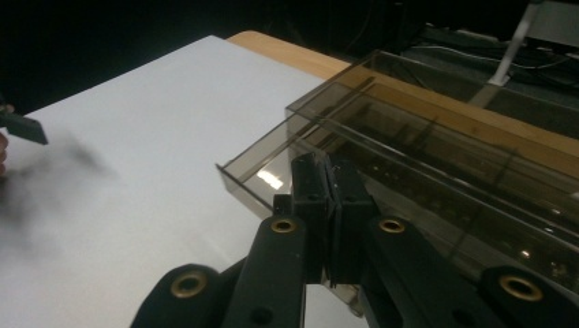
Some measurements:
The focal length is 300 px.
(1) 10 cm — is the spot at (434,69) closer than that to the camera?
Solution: No
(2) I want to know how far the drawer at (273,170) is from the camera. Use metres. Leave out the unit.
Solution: 0.240
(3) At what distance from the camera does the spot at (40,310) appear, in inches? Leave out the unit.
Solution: 9.5
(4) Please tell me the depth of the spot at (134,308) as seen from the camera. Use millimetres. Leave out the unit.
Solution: 238
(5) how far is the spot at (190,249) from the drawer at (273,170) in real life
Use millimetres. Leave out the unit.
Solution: 112
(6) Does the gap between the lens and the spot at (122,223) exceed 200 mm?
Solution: Yes
